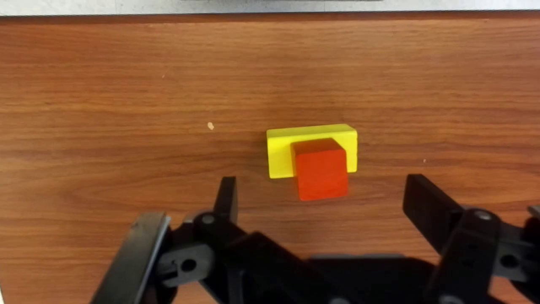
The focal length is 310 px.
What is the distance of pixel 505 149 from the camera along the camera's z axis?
248 millimetres

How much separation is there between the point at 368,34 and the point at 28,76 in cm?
25.0

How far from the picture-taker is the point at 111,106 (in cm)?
23.4

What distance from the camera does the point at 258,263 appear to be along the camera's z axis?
0.085 meters

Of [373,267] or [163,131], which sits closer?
[373,267]

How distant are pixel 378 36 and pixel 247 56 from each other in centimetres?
9.5

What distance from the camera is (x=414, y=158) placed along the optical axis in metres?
0.249

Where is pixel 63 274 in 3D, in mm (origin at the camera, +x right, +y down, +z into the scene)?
(-183, 107, 273)

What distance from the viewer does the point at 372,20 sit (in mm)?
220

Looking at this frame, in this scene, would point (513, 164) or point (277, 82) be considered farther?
point (513, 164)

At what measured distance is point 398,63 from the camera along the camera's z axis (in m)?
0.228

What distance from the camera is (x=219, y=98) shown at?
23.4cm

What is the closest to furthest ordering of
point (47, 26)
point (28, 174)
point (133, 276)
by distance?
point (133, 276), point (47, 26), point (28, 174)

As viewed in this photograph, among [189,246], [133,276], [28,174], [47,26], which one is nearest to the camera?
[133,276]

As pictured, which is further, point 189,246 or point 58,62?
point 58,62

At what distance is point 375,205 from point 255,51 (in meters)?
0.158

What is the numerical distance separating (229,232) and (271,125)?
14.4 centimetres

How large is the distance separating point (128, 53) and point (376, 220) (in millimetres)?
236

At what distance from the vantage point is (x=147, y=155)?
0.245 meters

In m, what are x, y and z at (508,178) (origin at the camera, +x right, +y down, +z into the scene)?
(0.196, 0.021, 0.255)

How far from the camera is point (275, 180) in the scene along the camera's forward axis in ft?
0.827

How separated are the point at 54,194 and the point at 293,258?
0.247 metres

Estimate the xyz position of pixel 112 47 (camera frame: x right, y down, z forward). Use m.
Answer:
(-0.113, -0.076, 0.222)
